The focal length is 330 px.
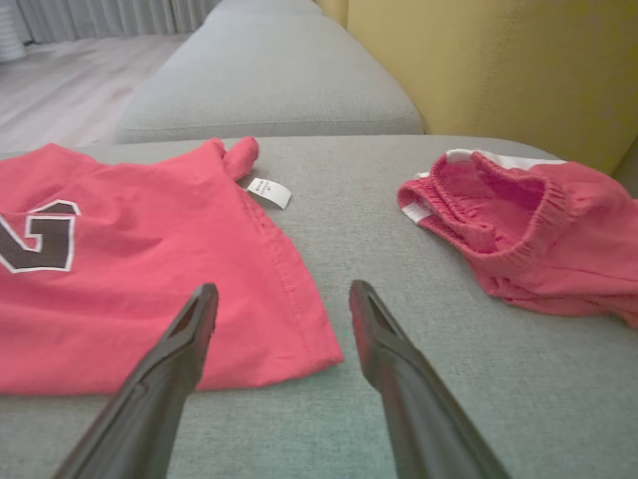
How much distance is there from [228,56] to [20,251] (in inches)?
27.28

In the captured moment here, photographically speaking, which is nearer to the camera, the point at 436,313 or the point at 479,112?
the point at 436,313

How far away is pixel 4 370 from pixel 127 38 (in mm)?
3844

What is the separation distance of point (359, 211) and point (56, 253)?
0.711ft

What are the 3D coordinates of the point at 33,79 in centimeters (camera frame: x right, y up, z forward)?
(-188.3, 107.3, 198.2)

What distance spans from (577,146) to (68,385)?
2.292 feet

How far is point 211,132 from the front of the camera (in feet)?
1.737

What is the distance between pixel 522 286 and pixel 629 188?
22.26 inches

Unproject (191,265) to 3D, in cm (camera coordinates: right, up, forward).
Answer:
(-8.3, -1.7, 20.5)

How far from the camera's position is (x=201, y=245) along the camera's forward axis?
21.9 cm

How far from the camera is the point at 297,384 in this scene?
0.522 ft

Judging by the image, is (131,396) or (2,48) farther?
(2,48)

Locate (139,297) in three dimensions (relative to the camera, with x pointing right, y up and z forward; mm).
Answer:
(-106, -34, 180)

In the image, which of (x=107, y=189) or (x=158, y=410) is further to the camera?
(x=107, y=189)

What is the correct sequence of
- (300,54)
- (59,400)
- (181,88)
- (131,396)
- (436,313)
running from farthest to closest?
(300,54) > (181,88) > (436,313) > (59,400) > (131,396)

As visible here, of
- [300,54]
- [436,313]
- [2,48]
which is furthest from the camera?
[2,48]

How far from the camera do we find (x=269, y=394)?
15.4 cm

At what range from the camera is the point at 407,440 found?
0.210 feet

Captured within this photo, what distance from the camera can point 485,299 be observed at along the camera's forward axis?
21.1cm

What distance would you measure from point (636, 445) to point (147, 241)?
0.960ft

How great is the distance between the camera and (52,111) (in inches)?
59.83

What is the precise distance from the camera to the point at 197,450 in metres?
0.133

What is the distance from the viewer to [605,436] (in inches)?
6.20
